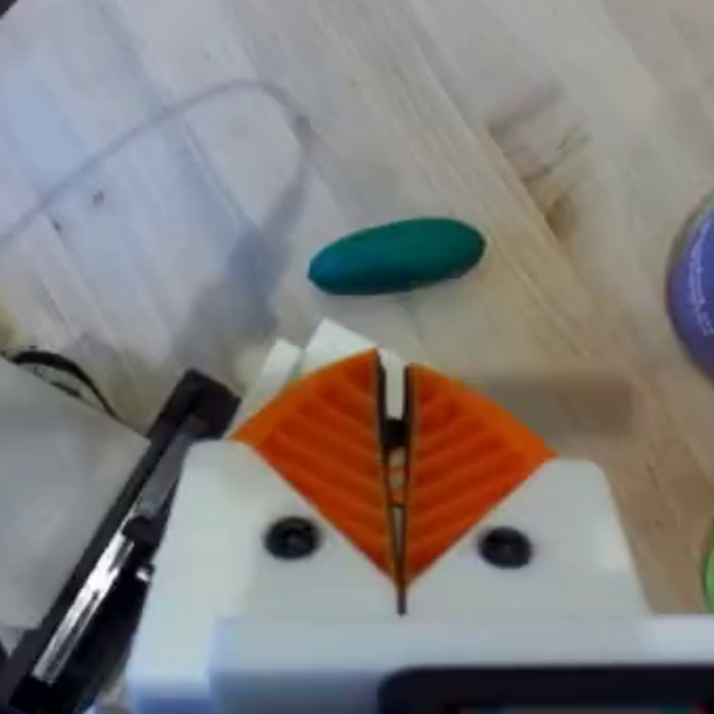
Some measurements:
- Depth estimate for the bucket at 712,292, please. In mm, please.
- 331 millimetres
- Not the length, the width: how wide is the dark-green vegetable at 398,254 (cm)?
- 3.6 centimetres
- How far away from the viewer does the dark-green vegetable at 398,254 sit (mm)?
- 379 millimetres
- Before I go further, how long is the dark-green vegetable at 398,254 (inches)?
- 3.5 inches
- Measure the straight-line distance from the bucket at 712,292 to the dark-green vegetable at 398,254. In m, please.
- 0.145 metres
